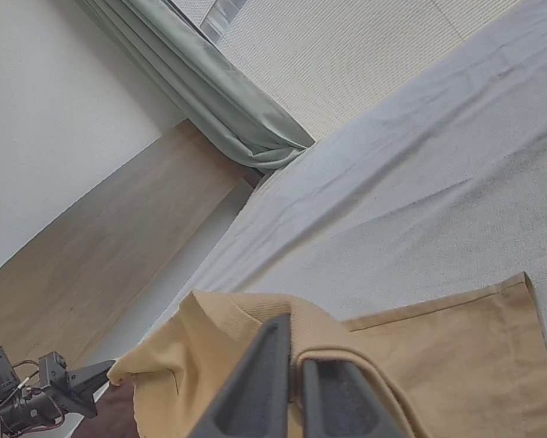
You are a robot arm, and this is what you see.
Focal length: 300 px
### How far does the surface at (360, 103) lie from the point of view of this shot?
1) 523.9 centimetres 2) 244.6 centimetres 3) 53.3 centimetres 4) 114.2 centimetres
4

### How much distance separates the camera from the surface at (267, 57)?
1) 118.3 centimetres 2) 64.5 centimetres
1

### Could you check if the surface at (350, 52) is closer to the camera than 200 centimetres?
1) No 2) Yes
2

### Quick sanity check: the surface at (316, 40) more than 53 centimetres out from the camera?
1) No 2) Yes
2

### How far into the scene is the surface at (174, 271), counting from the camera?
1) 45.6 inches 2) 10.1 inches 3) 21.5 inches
1

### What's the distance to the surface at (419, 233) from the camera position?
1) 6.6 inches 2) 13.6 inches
2

